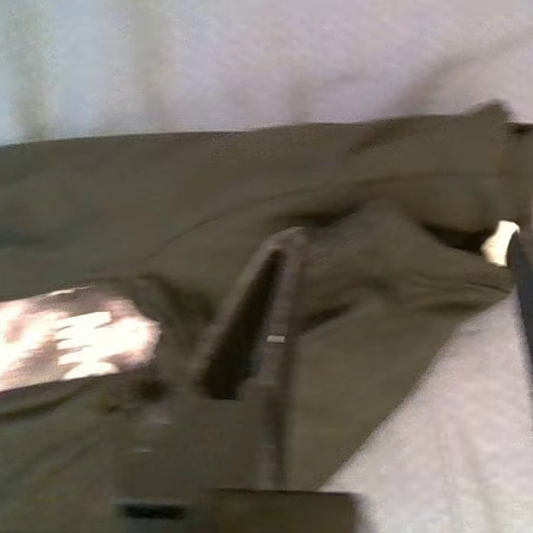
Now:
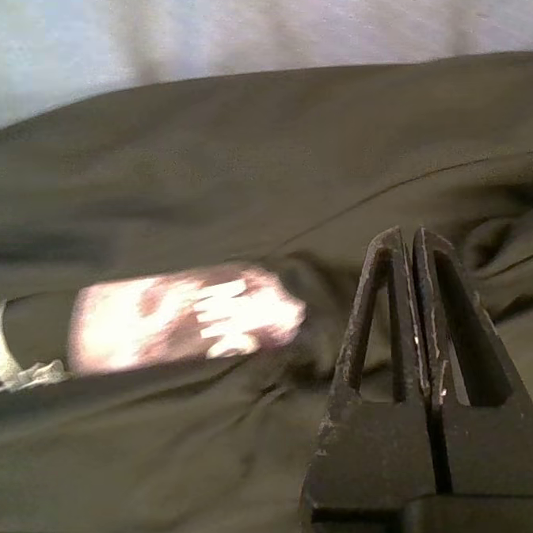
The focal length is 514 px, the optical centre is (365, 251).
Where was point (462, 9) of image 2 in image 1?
[300, 94]
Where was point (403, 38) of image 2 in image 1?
[254, 114]
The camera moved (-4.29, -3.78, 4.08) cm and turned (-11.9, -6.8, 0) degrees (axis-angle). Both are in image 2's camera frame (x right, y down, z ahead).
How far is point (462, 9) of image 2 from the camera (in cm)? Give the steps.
Same point in image 1: (300, 94)
Lens distortion: small
With the camera's turn undone = (300, 94) rotated by (11.9, 6.8, 0) degrees = (358, -31)
Shift in x = 358 − 462 = -104 px
Pixels from centre = 358 − 365 = -7 px
Depth = (focal length × move right − pixels from centre × move ahead) ÷ shift = (514 × (-4.29) − (-7) × 4.08) ÷ (-104) = (-2205.06 − (-28.56)) ÷ (-104) = -2176.5 ÷ (-104) = 20.9 cm
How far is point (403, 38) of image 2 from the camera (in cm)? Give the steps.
Same point in image 1: (254, 114)
Lens distortion: small
With the camera's turn undone = (254, 114) rotated by (11.9, 6.8, 0) degrees = (310, -5)
Shift in x = 310 − 403 = -93 px
Pixels from centre = 310 − 365 = -55 px
Depth = (focal length × move right − pixels from centre × move ahead) ÷ shift = (514 × (-4.29) − (-55) × 4.08) ÷ (-93) = (-2205.06 − (-224.4)) ÷ (-93) = -1980.66 ÷ (-93) = 21.3 cm
